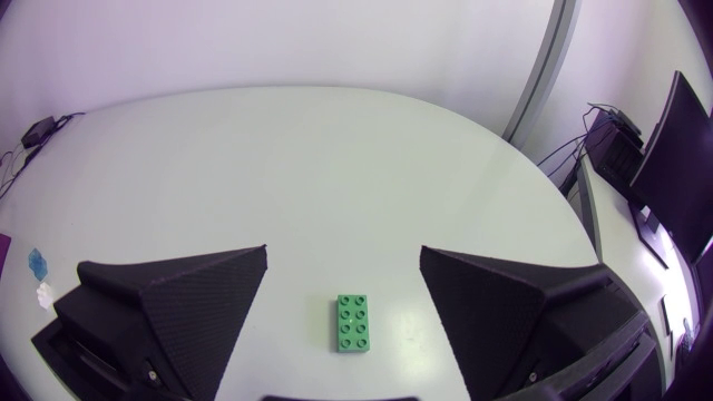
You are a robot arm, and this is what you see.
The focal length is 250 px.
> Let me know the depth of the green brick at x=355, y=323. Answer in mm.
around 233 mm
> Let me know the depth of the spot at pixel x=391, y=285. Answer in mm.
around 288 mm
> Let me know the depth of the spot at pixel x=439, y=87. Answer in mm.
around 713 mm
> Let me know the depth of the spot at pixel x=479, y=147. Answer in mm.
around 538 mm
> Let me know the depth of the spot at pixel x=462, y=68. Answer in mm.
around 667 mm
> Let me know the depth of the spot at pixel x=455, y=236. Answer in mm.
around 348 mm
